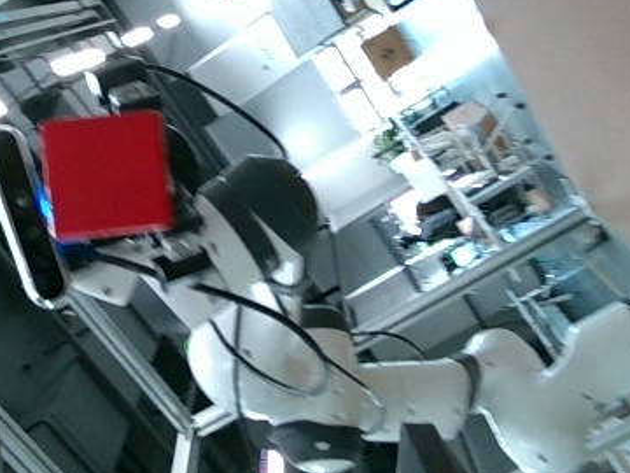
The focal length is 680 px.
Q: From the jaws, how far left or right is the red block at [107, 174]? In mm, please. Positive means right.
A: -53
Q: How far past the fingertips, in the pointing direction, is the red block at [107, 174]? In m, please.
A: 0.152
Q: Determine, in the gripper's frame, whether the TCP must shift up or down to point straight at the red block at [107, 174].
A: up
